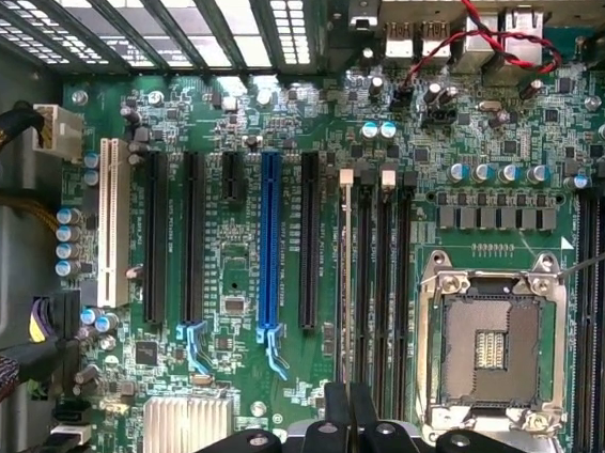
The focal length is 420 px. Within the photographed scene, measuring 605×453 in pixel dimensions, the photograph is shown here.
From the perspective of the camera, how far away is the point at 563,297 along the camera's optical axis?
21.1 cm

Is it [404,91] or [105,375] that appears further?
[105,375]

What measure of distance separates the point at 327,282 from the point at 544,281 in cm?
11.0

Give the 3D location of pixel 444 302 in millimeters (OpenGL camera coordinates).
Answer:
(74, -40, -215)

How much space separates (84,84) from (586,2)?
0.249 m

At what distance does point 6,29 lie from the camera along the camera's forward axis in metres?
0.184

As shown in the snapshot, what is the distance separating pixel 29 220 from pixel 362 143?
0.176 meters

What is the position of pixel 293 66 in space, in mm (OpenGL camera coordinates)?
(-5, 81, -216)

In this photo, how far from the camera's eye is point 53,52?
0.677 feet

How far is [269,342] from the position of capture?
208 millimetres

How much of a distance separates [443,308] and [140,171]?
0.576 ft

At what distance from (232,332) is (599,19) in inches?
9.30

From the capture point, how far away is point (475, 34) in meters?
0.183

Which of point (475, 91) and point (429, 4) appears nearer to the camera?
point (429, 4)

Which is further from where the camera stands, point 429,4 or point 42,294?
point 42,294

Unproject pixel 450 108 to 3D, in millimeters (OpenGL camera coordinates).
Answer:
(75, 60, -212)

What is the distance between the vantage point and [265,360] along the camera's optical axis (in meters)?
0.222

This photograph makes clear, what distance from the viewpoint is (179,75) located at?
23.0cm

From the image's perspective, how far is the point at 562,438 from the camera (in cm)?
21.1

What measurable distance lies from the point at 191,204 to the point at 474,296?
0.154m

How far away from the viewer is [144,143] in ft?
0.753
